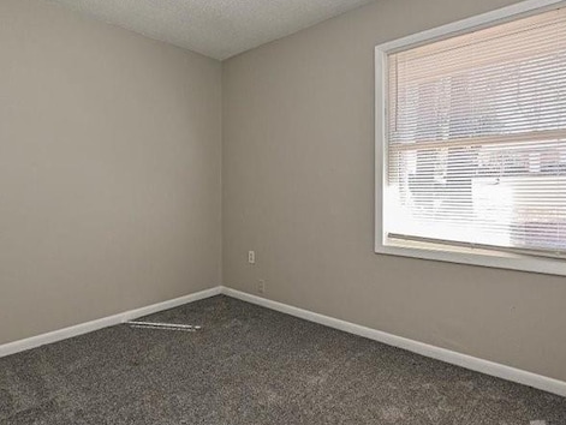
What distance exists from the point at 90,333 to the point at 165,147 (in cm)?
179

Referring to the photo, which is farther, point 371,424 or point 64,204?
point 64,204

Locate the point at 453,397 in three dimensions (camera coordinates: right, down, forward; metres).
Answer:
(0.95, 1.04, 2.09)

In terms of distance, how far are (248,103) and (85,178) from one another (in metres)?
1.72

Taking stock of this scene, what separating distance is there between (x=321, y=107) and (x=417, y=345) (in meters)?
2.03

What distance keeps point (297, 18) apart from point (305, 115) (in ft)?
2.65

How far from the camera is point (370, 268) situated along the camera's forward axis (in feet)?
9.52

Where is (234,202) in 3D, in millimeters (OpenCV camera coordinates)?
(-530, -116, 3914)

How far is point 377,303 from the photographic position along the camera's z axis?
2.87 meters

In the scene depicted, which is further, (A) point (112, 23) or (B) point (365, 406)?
(A) point (112, 23)

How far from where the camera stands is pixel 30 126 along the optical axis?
2.62m

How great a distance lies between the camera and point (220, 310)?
3.54 meters

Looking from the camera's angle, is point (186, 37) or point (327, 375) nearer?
point (327, 375)

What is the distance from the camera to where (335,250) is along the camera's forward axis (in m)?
3.11

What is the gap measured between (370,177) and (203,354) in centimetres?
183

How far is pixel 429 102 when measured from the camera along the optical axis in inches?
102

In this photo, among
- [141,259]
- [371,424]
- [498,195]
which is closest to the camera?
[371,424]

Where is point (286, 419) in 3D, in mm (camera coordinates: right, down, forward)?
(15, 1058, 1880)

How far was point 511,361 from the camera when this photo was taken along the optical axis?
2297mm

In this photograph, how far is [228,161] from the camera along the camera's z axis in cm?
396

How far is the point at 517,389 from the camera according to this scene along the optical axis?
218 cm

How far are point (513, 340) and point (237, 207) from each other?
104 inches

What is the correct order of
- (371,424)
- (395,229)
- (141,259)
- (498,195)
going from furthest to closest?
(141,259), (395,229), (498,195), (371,424)
